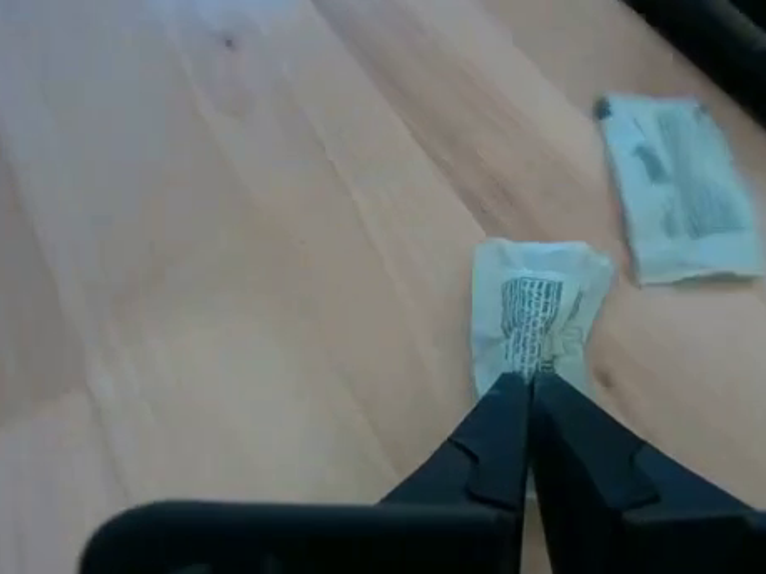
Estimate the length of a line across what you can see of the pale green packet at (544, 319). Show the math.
Physical size ≈ 2.8 cm
Opposite edges: (471, 318), (595, 321)
Apparent size = √((595 - 471)² + (321 - 318)²) = 124 px
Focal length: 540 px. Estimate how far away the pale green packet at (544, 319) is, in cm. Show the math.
Depth = focal length · physical size / apparent size = 540 · 2.8 / 124 = 12.2 cm
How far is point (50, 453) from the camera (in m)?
0.102
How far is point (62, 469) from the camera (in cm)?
10.1
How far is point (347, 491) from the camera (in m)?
0.106
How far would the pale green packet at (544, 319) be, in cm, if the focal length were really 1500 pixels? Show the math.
Depth = focal length · physical size / apparent size = 1500 · 2.8 / 124 = 33.9 cm
